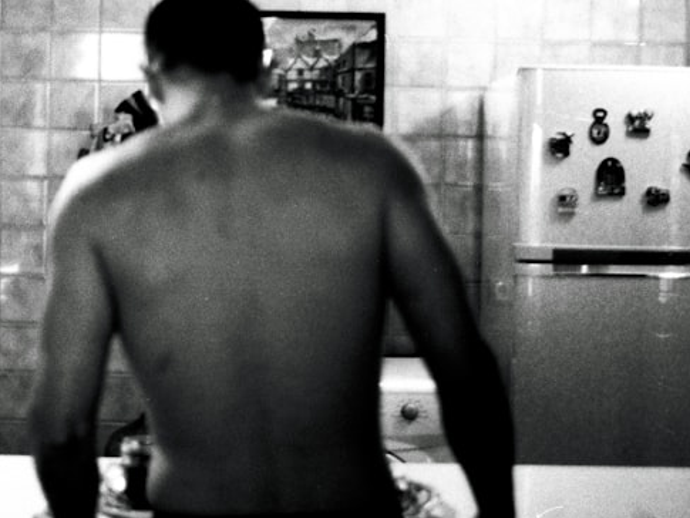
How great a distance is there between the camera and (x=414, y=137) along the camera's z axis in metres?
4.33

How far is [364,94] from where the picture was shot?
429 cm

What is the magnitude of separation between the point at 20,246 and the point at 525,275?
5.59 feet

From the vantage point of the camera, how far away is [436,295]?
1.50 metres

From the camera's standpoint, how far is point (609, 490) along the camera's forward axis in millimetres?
2289

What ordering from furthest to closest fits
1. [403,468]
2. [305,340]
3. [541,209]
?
[541,209] → [403,468] → [305,340]

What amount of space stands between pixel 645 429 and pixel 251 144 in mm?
2558

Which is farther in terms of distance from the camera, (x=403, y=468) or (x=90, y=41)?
(x=90, y=41)

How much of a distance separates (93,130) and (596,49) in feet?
5.71

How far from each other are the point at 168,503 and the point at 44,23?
302cm

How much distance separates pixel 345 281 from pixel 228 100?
26 cm

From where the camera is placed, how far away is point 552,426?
374 centimetres

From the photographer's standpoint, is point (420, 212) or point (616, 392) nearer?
point (420, 212)

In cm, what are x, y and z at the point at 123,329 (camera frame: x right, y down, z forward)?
(-26, 8, 150)

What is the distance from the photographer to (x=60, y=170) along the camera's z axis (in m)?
4.25

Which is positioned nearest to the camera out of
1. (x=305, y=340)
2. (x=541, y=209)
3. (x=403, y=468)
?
(x=305, y=340)

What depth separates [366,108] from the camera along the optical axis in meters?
4.29

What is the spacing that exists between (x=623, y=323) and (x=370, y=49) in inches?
49.6

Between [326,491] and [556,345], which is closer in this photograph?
[326,491]

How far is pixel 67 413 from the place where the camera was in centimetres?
147

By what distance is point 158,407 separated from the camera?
149 centimetres

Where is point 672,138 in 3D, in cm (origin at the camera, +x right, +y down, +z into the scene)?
(94, -35, 373)

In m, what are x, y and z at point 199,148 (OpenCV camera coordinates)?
(-0.17, -0.13, 1.46)
